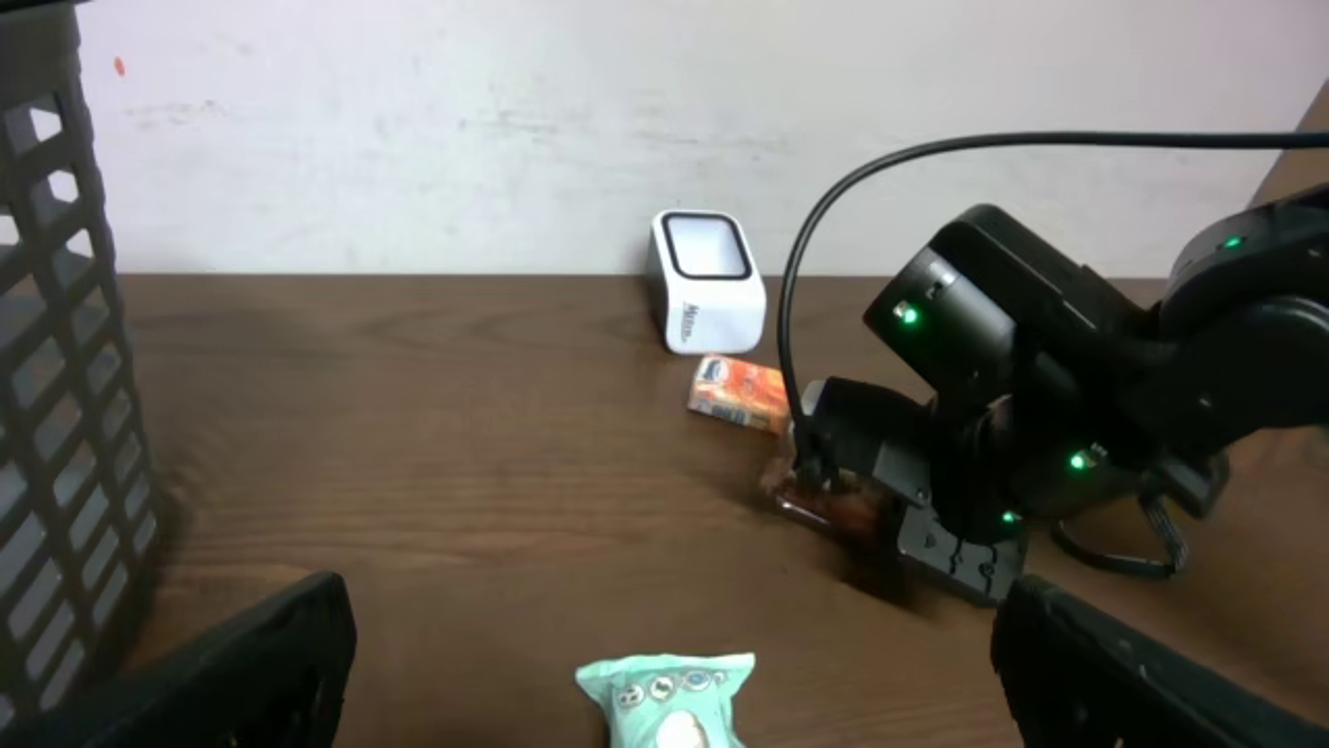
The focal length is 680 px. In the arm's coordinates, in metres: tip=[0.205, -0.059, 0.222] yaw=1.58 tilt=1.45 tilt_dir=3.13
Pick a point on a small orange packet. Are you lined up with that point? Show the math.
Small orange packet: pixel (736, 393)
Spot straight below the gripper: below the image
Error right in the image ≈ 0.085 m
Error up in the image ≈ 0.372 m
Image right, in the arm's axes = (cos(yaw), sin(yaw)) = (cos(1.58), sin(1.58)) = (-0.009, 1.000)
Image up, in the arm's axes = (-sin(yaw), cos(yaw)) = (-1.000, -0.009)
Move = error right · image right + error up · image up = 0.085 · (-0.009, 1.000) + 0.372 · (-1.000, -0.009) = (-0.373, 0.082) m
New position = tip + move = (0.205, -0.059) + (-0.373, 0.082) = (-0.168, 0.023) m
Distance to move = √((-0.373)² + 0.082²) = 0.382 m
Lined up (within 0.02 m)? 0.382 ≥ 0.02, so no
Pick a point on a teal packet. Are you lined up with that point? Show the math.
Teal packet: pixel (661, 695)
Spot straight below the gripper: below the image
Error right in the image ≈ 0.029 m
Error up in the image ≈ 0.115 m
Image right, in the arm's axes = (cos(yaw), sin(yaw)) = (cos(1.58), sin(1.58)) = (-0.009, 1.000)
Image up, in the arm's axes = (-sin(yaw), cos(yaw)) = (-1.000, -0.009)
Move = error right · image right + error up · image up = 0.029 · (-0.009, 1.000) + 0.115 · (-1.000, -0.009) = (-0.115, 0.028) m
New position = tip + move = (0.205, -0.059) + (-0.115, 0.028) = (0.090, -0.031) m
Distance to move = √((-0.115)² + 0.028²) = 0.118 m
Lined up (within 0.02 m)? 0.118 ≥ 0.02, so no
